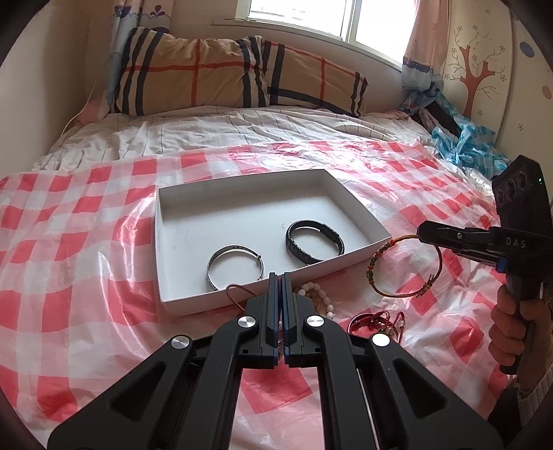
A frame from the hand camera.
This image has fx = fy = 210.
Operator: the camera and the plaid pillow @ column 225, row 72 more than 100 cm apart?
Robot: no
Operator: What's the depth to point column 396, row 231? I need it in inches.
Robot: 12.3 in
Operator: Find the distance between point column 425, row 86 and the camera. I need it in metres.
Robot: 0.903 m
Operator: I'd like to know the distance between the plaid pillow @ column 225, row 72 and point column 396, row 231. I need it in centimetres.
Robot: 78.5 cm
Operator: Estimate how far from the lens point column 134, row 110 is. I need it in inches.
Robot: 23.5 in
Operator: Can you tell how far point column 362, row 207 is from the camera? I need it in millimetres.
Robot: 312 mm
